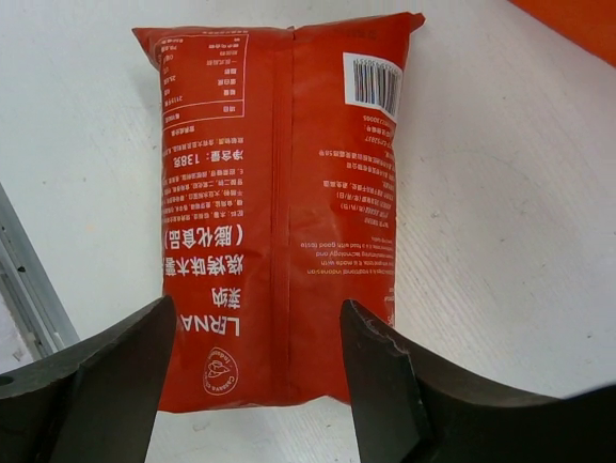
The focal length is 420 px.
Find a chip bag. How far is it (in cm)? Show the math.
Position in the image: (280, 118)
Edge pixels: (278, 30), (300, 402)
Size in pixels = sqrt((300 - 278)**2 + (402 - 30)**2) = 373 px
Physical size ~ 21.0 cm
Depth = focal length * physical size / size in pixels = 420 * 21.0 / 373 = 23.6 cm
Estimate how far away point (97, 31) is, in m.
0.34
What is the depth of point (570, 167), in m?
0.28
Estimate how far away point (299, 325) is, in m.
0.21
